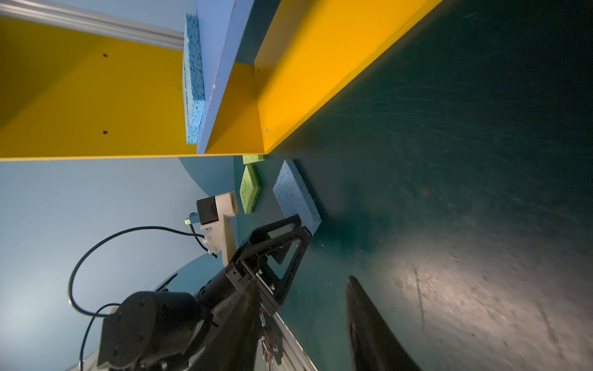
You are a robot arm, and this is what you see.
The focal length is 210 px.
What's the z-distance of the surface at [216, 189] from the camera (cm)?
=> Approximately 78.0 cm.
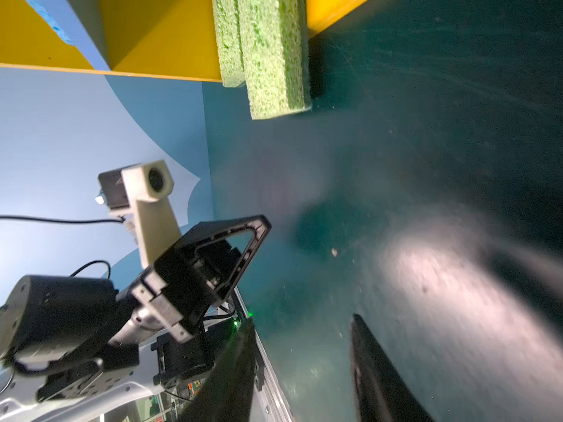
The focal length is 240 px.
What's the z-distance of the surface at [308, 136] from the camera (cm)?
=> Approximately 18.5 cm.
